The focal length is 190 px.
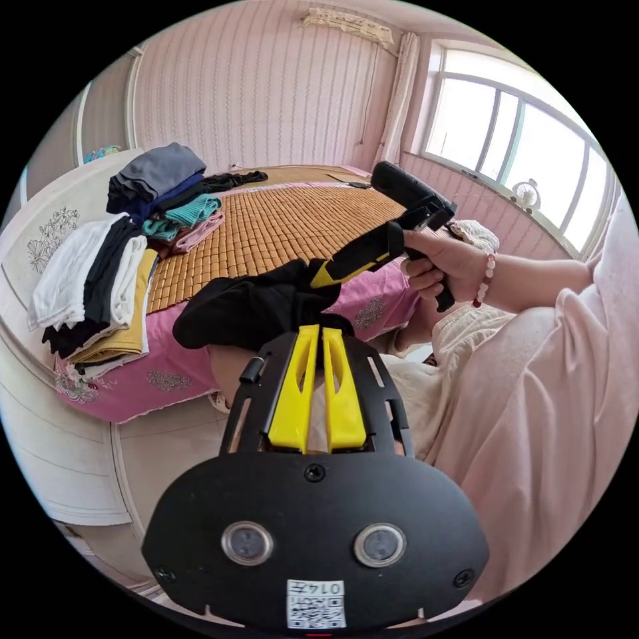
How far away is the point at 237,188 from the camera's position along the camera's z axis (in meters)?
1.054

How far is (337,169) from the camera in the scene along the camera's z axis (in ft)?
5.457

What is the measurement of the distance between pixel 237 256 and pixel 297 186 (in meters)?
0.915

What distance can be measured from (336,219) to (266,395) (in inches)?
33.96

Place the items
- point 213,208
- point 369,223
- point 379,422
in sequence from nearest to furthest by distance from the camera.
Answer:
point 379,422
point 213,208
point 369,223

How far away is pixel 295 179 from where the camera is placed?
1.237 m

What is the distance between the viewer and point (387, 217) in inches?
33.58

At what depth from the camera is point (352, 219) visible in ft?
2.559

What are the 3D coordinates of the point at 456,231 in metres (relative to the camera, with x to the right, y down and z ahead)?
(0.779, -0.549, 0.834)

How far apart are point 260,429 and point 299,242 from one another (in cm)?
64.6

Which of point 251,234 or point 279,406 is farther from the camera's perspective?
point 251,234

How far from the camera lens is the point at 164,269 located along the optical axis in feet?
1.609

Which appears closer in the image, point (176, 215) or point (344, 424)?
point (344, 424)

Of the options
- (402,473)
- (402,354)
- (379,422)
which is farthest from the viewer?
(402,354)

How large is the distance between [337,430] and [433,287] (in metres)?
0.197

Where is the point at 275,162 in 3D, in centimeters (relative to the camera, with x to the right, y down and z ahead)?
(-55.1, -191.4, 164.0)

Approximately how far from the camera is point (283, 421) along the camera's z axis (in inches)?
2.63

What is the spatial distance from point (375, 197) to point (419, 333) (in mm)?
966

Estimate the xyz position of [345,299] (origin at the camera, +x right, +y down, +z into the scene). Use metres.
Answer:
(0.066, -0.078, 0.519)

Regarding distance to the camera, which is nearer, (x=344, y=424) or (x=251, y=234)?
(x=344, y=424)

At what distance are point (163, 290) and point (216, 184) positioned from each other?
1158 mm

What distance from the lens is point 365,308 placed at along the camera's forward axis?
23.05 inches

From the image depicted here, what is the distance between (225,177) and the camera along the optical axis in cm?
104.8
